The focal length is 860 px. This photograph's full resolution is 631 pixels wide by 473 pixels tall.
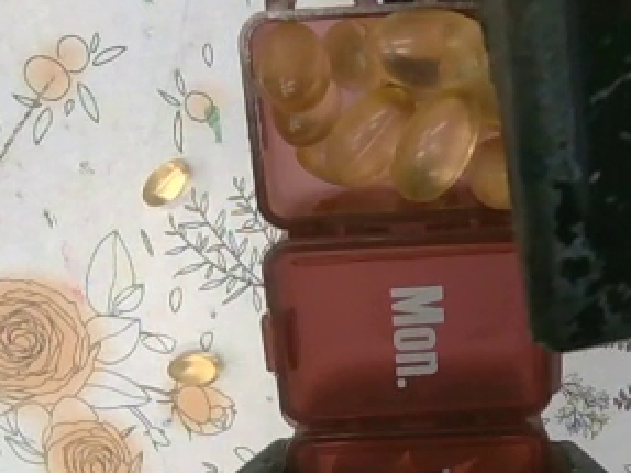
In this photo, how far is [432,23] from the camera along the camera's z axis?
0.348 ft

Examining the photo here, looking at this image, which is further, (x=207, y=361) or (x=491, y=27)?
(x=207, y=361)

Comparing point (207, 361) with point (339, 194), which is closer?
point (339, 194)

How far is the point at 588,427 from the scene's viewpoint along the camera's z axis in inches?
10.78

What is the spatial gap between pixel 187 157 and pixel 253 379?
70 mm

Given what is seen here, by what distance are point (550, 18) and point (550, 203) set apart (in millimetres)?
13

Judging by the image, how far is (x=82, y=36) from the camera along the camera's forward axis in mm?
258

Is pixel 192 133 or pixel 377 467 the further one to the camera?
pixel 192 133

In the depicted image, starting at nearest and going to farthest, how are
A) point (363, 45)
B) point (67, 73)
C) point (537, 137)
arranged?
1. point (537, 137)
2. point (363, 45)
3. point (67, 73)

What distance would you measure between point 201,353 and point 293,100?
0.173m

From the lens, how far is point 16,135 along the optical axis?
10.32 inches

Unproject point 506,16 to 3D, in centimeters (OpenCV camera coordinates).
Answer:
(1.2, -1.4, 5.5)

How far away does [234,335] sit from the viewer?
0.270m

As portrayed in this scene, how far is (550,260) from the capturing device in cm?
6.2

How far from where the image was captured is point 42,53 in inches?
10.20

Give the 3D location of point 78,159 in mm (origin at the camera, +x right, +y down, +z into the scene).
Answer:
(-67, -21, 263)

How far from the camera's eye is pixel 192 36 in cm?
25.8

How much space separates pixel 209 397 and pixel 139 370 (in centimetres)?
2.3

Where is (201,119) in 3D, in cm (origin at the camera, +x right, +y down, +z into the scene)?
(-3.2, -3.3, 26.1)

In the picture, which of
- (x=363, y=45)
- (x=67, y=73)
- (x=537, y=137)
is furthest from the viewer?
(x=67, y=73)

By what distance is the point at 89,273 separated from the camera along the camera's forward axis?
0.267 meters

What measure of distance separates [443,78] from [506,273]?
2.6 cm
